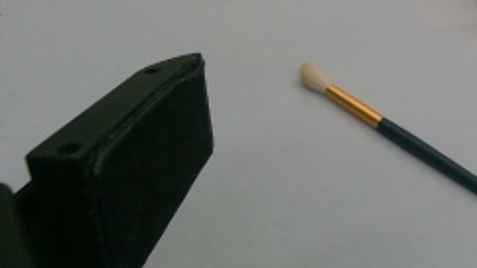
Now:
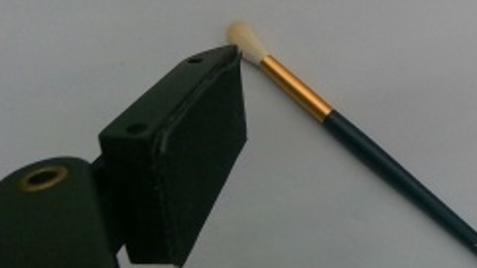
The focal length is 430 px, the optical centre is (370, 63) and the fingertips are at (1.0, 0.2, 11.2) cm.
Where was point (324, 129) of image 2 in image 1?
[378, 133]
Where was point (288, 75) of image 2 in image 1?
[349, 97]
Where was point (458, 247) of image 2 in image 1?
out of view
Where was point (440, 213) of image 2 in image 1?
[474, 183]
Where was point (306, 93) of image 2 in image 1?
[362, 107]
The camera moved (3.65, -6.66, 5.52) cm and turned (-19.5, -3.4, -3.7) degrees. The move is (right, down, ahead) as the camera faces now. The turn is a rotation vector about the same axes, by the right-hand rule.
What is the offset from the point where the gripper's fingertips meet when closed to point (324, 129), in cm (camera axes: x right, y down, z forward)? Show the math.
Same point in image 1: (378, 133)
Lens distortion: small
Corrected for the turn = (378, 133) rotated by (19.5, 3.4, 3.7) degrees = (404, -14)
Disparity in y = -14 − 129 = -143 px
Pixels from centre = -14 − 63 = -77 px
Depth = (focal length × move down − pixels from centre × move ahead) ÷ disparity = (430 × (-6.66) − (-77) × 5.52) ÷ (-143) = (-2863.8 − (-425.04)) ÷ (-143) = -2438.76 ÷ (-143) = 17.1 cm
Right of the camera = (x − centre x) × depth ÷ focal length = (324 − 370) × 17.1 ÷ 430 = -1.8 cm
Down from the camera = (y − centre y) × depth ÷ focal length = (129 − 63) × 17.1 ÷ 430 = 2.6 cm
From the fingertips = (right, down, depth) − fingertips = (-1.8, 2.6, 17.1) − (1.0, 0.2, 11.2) = (-2.8, 2.4, 5.9) cm
Would the fingertips close on that exact spot? no
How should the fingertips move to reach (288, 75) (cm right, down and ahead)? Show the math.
Same point in image 1: (349, 97)
Lens distortion: small
Corrected for the turn = (349, 97) rotated by (19.5, 3.4, 3.7) degrees = (377, -53)
Disparity in y = -53 − 75 = -128 px
Pixels from centre = -53 − 63 = -116 px
Depth = (focal length × move down − pixels from centre × move ahead) ÷ disparity = (430 × (-6.66) − (-116) × 5.52) ÷ (-128) = (-2863.8 − (-640.32)) ÷ (-128) = -2223.48 ÷ (-128) = 17.4 cm
Right of the camera = (x − centre x) × depth ÷ focal length = (288 − 370) × 17.4 ÷ 430 = -3.3 cm
Down from the camera = (y − centre y) × depth ÷ focal length = (75 − 63) × 17.4 ÷ 430 = 0.5 cm
From the fingertips = (right, down, depth) − fingertips = (-3.3, 0.5, 17.4) − (1.0, 0.2, 11.2) = (-4.3, 0.3, 6.2) cm
Would the fingertips close on that exact spot? no
